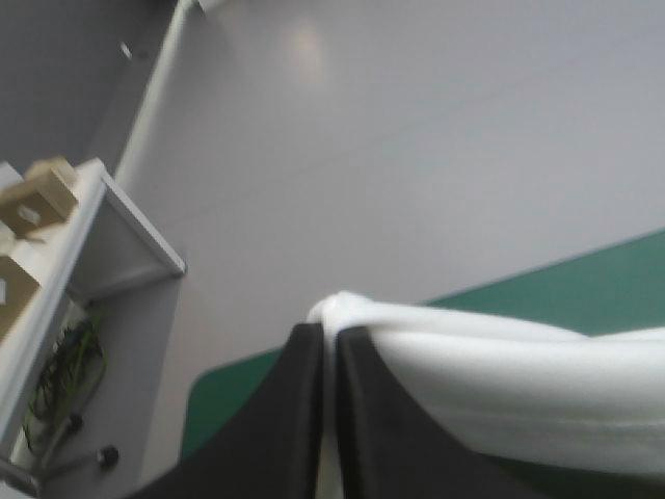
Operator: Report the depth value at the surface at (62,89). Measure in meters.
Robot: 3.47 m
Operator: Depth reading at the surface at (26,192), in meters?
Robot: 1.71 m
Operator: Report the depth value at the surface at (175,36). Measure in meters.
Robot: 5.17 m
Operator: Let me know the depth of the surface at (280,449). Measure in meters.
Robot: 0.07 m
